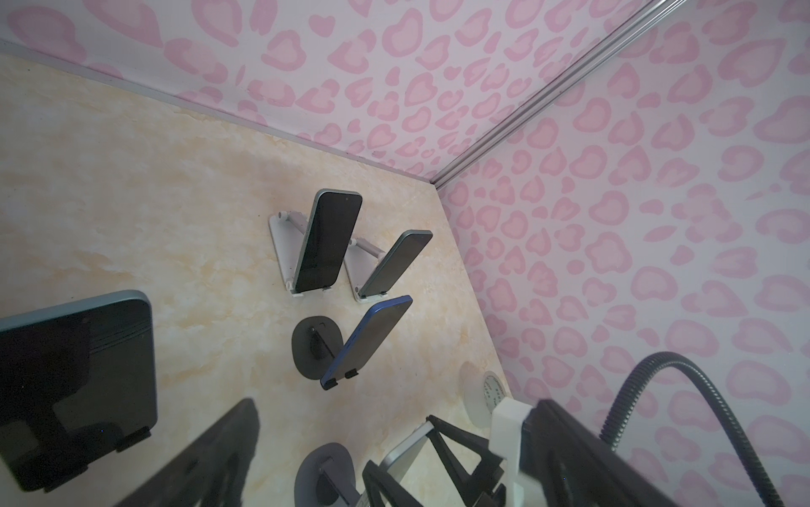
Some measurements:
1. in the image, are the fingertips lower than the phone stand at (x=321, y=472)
No.
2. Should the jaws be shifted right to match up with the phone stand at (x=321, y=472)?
no
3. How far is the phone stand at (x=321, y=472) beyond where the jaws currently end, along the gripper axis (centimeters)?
13.0 centimeters forward.
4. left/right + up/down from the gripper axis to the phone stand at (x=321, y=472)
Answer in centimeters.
8.9 centimeters left; 28.8 centimeters down.
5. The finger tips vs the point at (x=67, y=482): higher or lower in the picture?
Higher.
